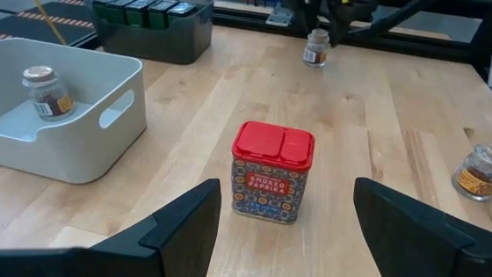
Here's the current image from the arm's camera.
**How much farther forward along the approach axis is the red box seen at x=273, y=170 than the fingertips? Report lengths in cm. Digits only.**
11.1

**Is the gripper pointing at the red box seen at x=273, y=170 tightly enough, meaning within 3cm?**
no

